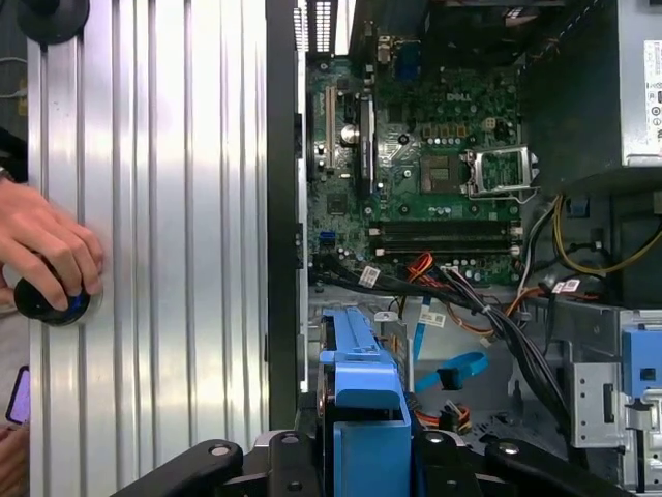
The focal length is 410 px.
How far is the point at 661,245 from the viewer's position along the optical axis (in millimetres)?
385

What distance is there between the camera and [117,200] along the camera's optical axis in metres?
0.449

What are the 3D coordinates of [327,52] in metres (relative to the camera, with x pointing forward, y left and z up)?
(0.430, 0.001, 0.211)

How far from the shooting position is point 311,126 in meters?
0.431

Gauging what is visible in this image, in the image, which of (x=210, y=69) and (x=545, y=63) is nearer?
(x=545, y=63)

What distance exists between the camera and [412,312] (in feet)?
1.460

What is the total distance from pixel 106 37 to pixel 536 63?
18.34 inches

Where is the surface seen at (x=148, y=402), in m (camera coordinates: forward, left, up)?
(0.447, 0.197, -0.163)

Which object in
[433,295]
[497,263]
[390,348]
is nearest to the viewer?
[390,348]

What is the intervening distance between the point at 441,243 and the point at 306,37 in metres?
0.247

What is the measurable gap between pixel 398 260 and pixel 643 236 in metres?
0.245

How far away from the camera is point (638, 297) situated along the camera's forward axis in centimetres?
41.3

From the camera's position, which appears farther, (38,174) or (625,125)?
(38,174)

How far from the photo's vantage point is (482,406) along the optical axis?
450 mm

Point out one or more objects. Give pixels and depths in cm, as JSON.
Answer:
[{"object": "round black knob", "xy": [43, 304], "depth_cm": 39.5}]

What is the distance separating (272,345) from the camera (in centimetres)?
27.5

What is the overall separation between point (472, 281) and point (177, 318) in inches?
12.65

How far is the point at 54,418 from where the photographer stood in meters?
0.442
